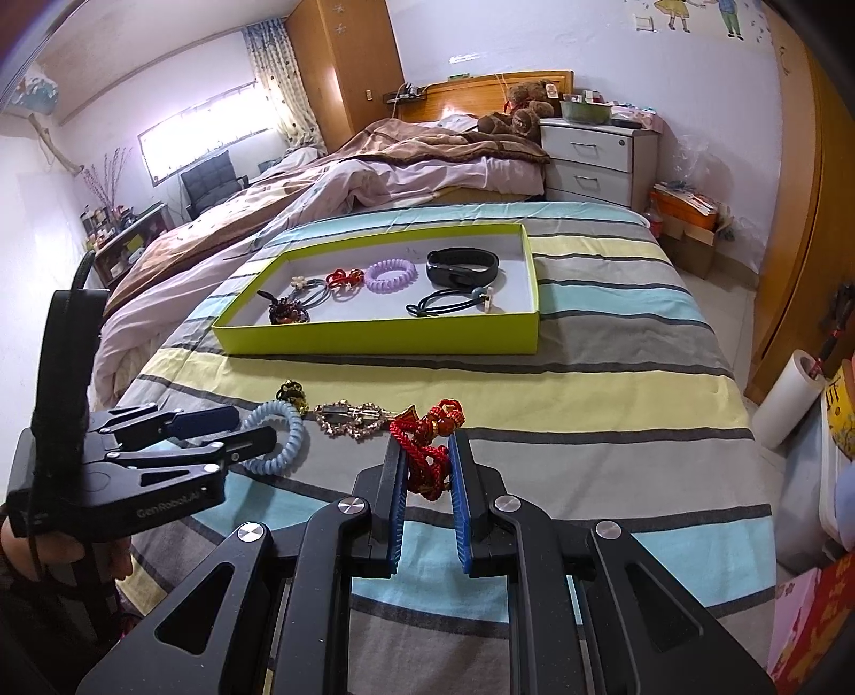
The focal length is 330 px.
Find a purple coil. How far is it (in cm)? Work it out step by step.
Position in the image: (407, 273)
Edge pixels: (364, 282), (415, 269)
Size in the image = √((415 - 364)² + (282 - 269)²) = 53 px
True size ≈ 5.0 cm
Depth = focal length · true size / size in the image = 330 · 5.0 / 53 = 31.1 cm
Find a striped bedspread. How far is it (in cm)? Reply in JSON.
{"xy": [624, 421], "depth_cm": 16.1}
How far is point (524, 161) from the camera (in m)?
1.080
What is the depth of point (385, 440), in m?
0.186
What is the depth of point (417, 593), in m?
0.118
